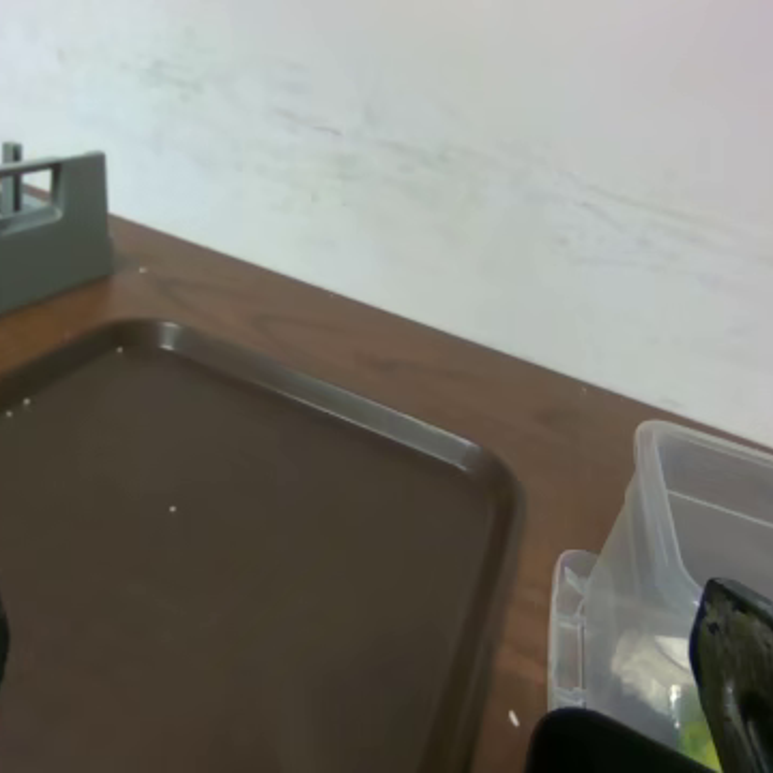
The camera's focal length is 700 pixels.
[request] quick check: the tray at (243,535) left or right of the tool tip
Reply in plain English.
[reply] With the gripper as reference, the tray at (243,535) sits to the left.
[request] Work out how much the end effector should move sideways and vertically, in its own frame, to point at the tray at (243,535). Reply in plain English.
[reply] The sideways and vertical offset from the gripper's axis to the tray at (243,535) is 0.049 meters to the left and 0.142 meters down.
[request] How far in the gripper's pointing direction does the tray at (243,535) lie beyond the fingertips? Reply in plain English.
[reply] Ignoring sideways offset, the tray at (243,535) is ahead of the fingertips along the tool axis by 0.212 meters.
